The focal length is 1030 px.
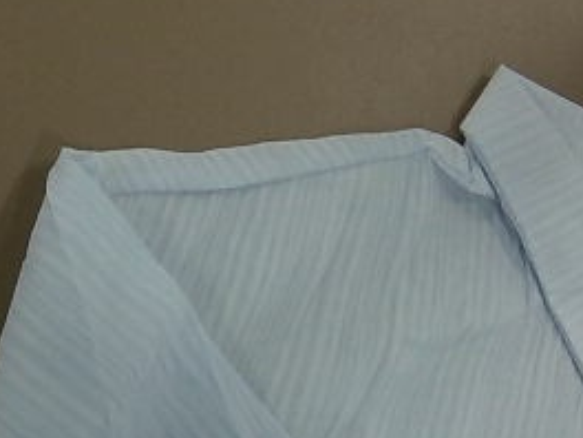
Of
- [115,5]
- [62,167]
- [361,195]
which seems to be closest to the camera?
[62,167]

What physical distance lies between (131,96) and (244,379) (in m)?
0.107

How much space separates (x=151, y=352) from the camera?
343 mm

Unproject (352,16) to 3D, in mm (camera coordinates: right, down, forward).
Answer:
(24, -81, 418)

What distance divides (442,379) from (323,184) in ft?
0.281

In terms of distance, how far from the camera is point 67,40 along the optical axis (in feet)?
1.170

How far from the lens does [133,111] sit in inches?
14.25

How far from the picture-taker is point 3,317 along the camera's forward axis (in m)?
0.323

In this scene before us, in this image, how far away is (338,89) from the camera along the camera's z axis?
1.333 ft

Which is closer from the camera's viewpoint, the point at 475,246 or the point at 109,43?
the point at 109,43

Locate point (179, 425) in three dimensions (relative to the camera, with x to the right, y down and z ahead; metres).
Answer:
(-0.037, 0.069, 0.341)

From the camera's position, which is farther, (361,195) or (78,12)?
(361,195)

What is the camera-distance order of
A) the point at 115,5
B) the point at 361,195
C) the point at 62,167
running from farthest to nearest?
the point at 361,195
the point at 115,5
the point at 62,167

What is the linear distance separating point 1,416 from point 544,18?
0.292 metres

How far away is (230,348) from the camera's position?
14.06 inches

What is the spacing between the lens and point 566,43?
469 mm

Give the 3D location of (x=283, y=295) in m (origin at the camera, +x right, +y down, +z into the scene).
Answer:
(-0.003, 0.027, 0.371)

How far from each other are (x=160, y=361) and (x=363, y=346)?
0.262 ft

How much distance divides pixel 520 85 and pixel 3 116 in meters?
0.221

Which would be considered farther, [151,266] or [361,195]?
[361,195]

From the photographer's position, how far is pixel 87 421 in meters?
0.327

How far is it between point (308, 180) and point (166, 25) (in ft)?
0.256

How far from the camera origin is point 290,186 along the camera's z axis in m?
0.385
